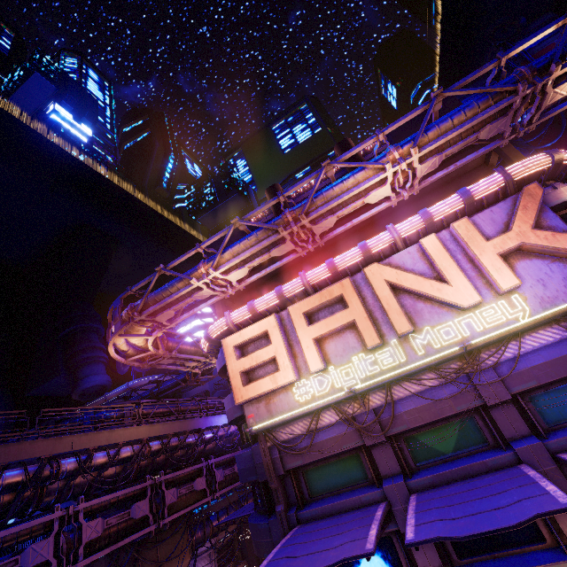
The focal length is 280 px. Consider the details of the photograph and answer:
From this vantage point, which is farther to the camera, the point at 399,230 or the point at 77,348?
the point at 77,348

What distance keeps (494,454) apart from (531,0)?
8379 cm

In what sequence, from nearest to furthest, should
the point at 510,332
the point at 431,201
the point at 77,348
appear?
the point at 510,332
the point at 431,201
the point at 77,348

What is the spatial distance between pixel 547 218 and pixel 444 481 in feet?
35.9

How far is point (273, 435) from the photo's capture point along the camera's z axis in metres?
13.6

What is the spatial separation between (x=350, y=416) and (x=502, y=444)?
5.56m

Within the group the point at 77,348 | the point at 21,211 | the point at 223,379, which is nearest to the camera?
the point at 223,379

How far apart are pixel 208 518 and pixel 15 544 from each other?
1854 centimetres

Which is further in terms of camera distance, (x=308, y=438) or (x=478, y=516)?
(x=308, y=438)

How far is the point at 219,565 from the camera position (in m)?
33.9

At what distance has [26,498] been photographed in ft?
40.4

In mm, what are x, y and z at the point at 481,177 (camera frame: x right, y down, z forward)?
(11819, -6319, 16922)

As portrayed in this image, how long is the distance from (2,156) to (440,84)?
9765 cm

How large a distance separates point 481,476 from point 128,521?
17623 millimetres

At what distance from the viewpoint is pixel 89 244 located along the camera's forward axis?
2458 inches

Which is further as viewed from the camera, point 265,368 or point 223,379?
point 223,379

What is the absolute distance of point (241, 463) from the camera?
1477cm

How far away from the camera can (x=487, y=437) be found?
11.0 m

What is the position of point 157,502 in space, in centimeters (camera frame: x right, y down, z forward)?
(-778, 1351, 1747)

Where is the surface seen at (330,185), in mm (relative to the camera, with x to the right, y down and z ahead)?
(2065, -4265, 12352)

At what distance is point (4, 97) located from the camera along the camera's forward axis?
231ft

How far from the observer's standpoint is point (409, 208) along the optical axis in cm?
1820

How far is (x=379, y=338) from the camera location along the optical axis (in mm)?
11742
